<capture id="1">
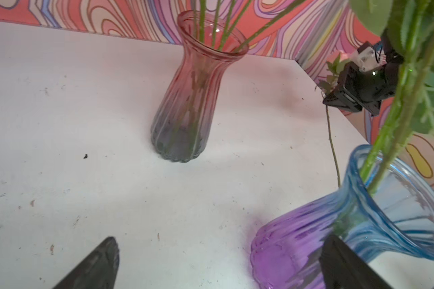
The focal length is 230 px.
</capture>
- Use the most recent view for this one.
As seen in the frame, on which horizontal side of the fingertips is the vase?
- right
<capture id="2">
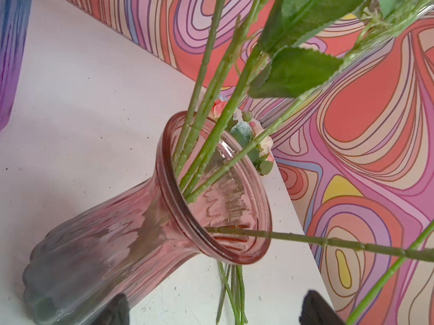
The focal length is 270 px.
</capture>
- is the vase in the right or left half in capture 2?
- left
